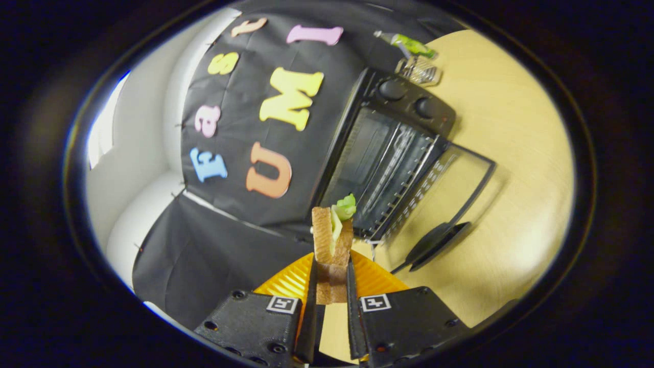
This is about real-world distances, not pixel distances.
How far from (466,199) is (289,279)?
240mm

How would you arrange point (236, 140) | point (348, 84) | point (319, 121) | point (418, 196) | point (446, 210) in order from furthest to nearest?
1. point (236, 140)
2. point (319, 121)
3. point (348, 84)
4. point (418, 196)
5. point (446, 210)

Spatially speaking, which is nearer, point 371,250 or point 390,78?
point 390,78

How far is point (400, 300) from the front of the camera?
2.21 inches

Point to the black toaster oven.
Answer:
(388,148)

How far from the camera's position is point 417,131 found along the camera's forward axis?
22.1cm

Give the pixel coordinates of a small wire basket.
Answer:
[420, 70]

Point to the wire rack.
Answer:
(404,169)

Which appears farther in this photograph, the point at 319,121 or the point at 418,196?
the point at 319,121

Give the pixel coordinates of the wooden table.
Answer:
[510, 153]

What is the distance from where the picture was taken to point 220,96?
711 millimetres

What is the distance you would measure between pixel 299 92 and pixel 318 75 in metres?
0.132

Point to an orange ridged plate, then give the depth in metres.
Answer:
(373, 278), 0.089 metres

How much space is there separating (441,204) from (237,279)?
1.170 metres

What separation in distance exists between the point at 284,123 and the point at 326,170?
0.651 metres

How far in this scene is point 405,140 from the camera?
0.242 metres

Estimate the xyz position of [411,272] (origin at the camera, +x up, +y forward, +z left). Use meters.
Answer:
(-0.163, 0.236, -0.140)

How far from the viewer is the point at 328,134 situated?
2.400 feet

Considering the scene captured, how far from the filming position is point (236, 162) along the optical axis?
90.9 cm

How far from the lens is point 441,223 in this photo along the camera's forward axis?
21.5 centimetres

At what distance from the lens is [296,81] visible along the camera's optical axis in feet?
2.071

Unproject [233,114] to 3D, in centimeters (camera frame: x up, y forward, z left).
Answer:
(52.2, 76.8, 58.5)
